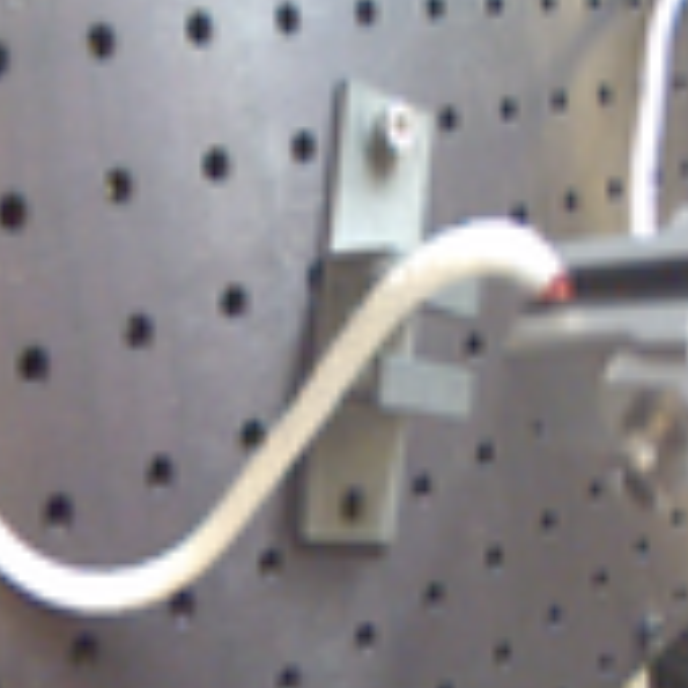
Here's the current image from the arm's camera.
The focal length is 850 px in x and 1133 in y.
1. Give a pixel on a metal fixture, and its distance along the optical axis in inches.
(376, 157), 8.6 inches
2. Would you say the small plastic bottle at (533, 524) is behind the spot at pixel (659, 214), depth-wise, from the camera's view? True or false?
Not in frame
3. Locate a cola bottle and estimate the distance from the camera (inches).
Not in view
4. Depth to the spot at pixel (254, 433), please. In inches, please.
8.4
5. How much distance lies between the spot at pixel (36, 376) and the spot at pixel (279, 538), point to point? In inches, please.
2.6
